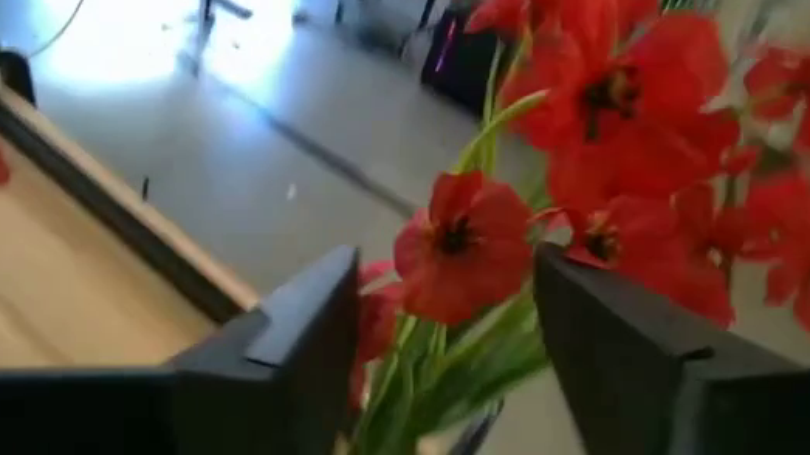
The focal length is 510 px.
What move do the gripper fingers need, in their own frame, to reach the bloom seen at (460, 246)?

Right by 0.001 metres / up by 0.003 metres / forward by 0.003 metres

